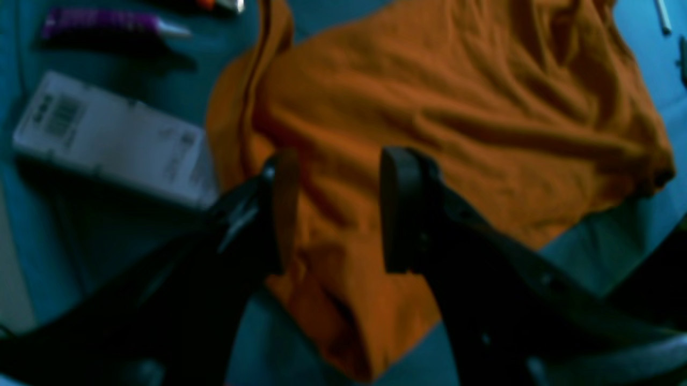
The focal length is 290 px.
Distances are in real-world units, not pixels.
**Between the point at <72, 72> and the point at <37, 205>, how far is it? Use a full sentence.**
The distance of the point at <37, 205> from the point at <72, 72> is about 84 mm.

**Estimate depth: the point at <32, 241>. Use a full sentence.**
The point at <32, 241> appears at a camera distance of 155 mm.

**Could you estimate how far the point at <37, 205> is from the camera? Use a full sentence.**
The distance between the camera and the point at <37, 205> comes out to 160 mm.

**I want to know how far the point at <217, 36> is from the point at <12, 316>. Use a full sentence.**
From the point at <217, 36> to the point at <12, 316> it is 206 mm.

